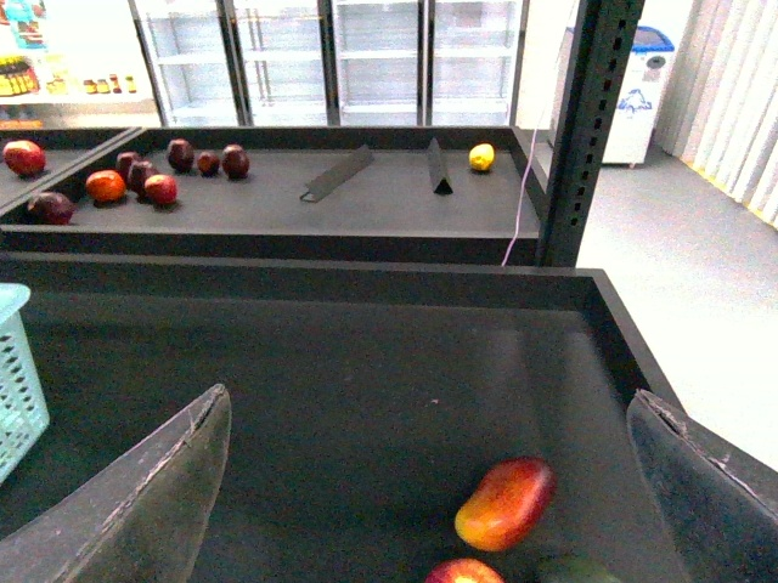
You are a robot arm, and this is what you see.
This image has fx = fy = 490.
Operator: Which way to the red fruit @ <514, 492> from the tool tip, left or right?
Robot: right
Operator: remaining fingertip advance to the red fruit @ <514, 492>? Use centimeters. A rough figure will do. Number only.
Robot: 24
